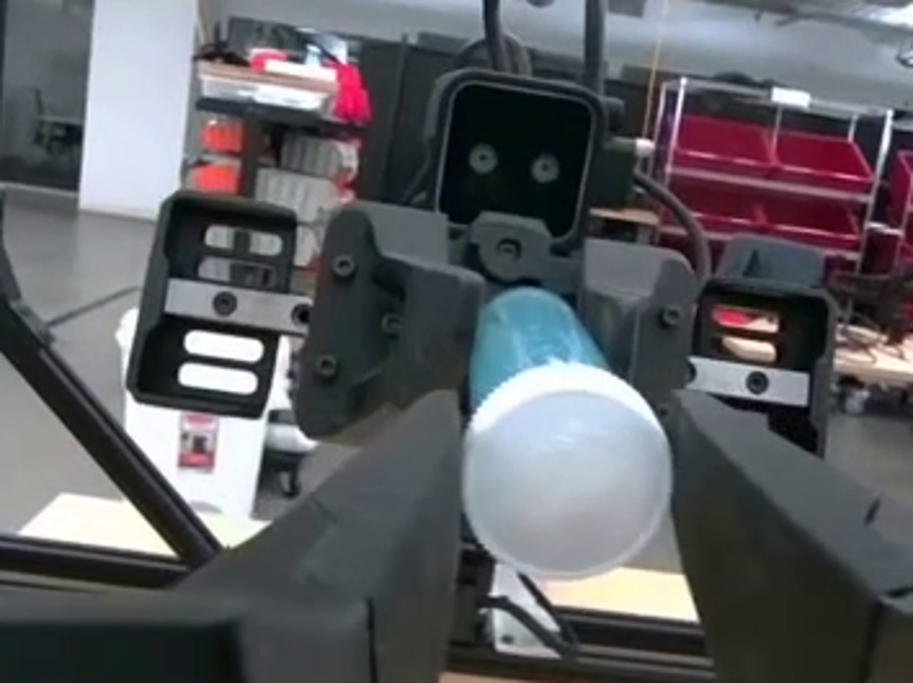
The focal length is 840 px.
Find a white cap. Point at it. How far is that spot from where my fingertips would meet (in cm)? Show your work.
Where the fingertips would meet: pixel (559, 421), depth ≈ 10.9 cm
White cap: pixel (568, 478), depth ≈ 10.1 cm
Ahead = object depth - fingertip depth = 10.1 - 10.9 = -0.8 cm
Right of the fingertips ≈ 0.0 cm
Down from the fingertips ≈ 0.6 cm
Straight-line distance = √(ahead² + right² + down²) = √((-0.8)² + 0.0² + 0.6²) = 1.0 cm
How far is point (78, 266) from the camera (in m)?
4.282
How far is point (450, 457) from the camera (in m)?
0.088
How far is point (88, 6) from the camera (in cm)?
504.3
